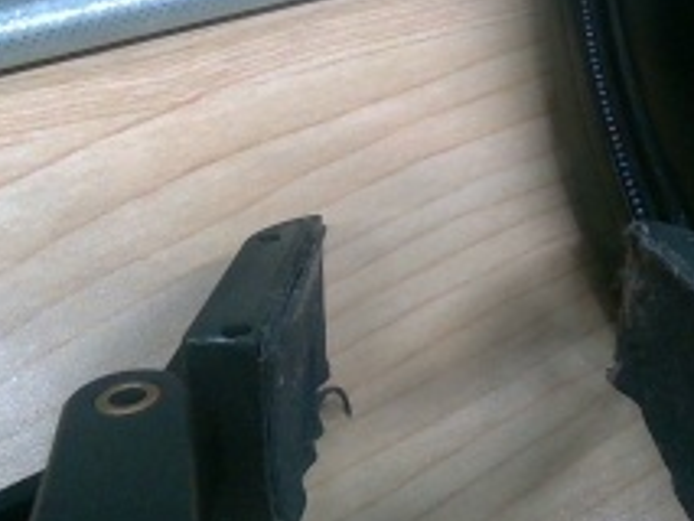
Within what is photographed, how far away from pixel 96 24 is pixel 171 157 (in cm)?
2.8

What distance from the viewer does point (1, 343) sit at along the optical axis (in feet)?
0.358

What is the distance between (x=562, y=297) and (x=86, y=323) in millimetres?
76

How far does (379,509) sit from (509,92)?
8.2cm

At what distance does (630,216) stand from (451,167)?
38 mm

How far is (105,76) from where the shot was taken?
13.2 cm

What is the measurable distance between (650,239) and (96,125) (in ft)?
0.308

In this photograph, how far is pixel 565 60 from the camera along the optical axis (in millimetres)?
128

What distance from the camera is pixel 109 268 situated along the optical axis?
0.115 m

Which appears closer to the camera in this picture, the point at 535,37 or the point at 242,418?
the point at 242,418

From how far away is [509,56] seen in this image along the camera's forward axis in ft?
0.460

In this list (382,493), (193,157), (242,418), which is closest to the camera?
(242,418)

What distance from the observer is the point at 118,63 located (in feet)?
0.439

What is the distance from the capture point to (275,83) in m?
0.134

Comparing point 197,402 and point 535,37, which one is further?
point 535,37

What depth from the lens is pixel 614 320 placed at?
11.6 cm

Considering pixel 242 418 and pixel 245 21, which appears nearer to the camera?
pixel 242 418

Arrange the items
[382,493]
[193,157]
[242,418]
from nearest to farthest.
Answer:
[242,418] → [382,493] → [193,157]

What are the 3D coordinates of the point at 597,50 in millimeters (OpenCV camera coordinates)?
(44, -36, 119)

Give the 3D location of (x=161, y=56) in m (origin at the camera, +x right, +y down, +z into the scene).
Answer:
(-0.034, -0.038, 0.135)

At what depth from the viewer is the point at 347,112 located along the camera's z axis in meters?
0.132

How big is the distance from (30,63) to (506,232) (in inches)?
3.57

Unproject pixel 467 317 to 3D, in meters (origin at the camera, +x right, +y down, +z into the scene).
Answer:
(0.020, 0.009, 0.115)
